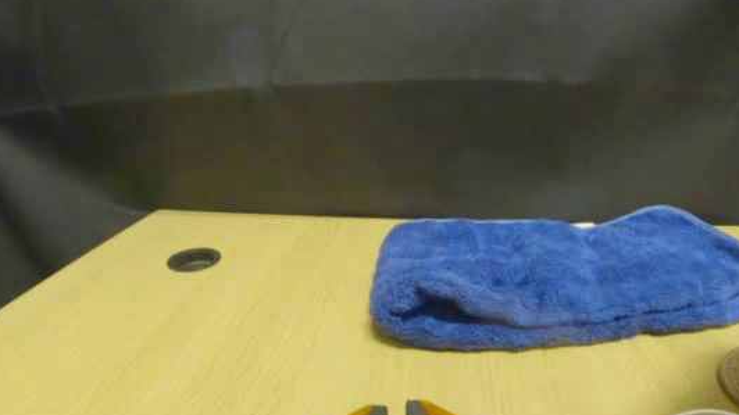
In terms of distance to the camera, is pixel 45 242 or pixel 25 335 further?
pixel 45 242

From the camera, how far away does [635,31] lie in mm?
453

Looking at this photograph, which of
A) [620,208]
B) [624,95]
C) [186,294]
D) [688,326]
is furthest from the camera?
[620,208]

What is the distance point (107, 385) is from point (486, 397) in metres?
0.26

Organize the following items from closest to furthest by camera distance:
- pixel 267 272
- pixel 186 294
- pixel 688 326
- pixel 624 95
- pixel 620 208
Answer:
pixel 688 326 → pixel 186 294 → pixel 267 272 → pixel 624 95 → pixel 620 208

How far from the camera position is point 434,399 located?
25.2 cm

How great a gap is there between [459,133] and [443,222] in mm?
138

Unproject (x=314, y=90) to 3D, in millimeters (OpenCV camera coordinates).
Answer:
(-69, -163, 527)

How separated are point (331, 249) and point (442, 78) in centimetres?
26.2

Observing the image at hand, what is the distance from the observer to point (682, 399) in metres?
0.22

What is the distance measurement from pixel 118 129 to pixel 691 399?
2.377ft

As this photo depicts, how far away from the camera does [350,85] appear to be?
0.52 meters

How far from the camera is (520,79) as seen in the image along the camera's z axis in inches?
19.50

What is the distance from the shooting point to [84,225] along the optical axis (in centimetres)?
58.2

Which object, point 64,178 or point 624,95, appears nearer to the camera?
point 624,95

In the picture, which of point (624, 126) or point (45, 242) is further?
point (45, 242)

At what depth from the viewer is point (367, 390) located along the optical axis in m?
0.26

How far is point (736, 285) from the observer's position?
295 mm

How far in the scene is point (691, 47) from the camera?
444mm

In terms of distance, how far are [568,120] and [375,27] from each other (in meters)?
0.27

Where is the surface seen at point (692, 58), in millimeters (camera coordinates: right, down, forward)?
(428, -230, 449)

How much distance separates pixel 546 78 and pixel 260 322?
44.2cm

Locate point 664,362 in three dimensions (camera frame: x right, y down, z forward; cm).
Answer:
(21.8, 13.2, 25.9)
